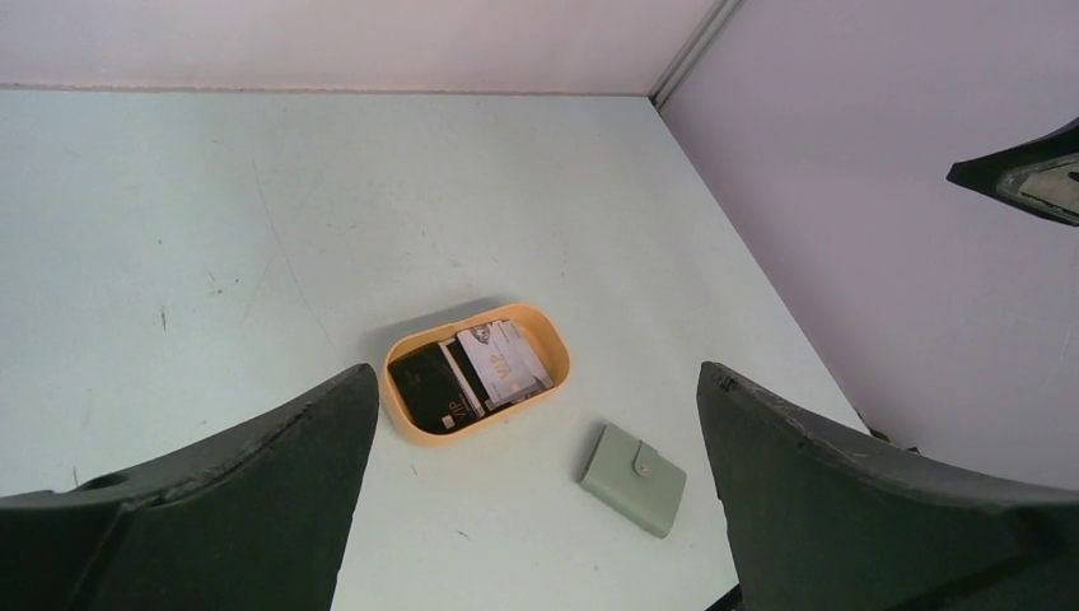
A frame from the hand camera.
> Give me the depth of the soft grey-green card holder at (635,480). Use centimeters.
Approx. 55.9 centimeters
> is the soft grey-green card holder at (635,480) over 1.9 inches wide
Yes
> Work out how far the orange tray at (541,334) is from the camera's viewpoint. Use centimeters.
Approx. 59.3 centimeters
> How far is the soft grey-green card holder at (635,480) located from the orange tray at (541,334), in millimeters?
Approx. 180 millimeters
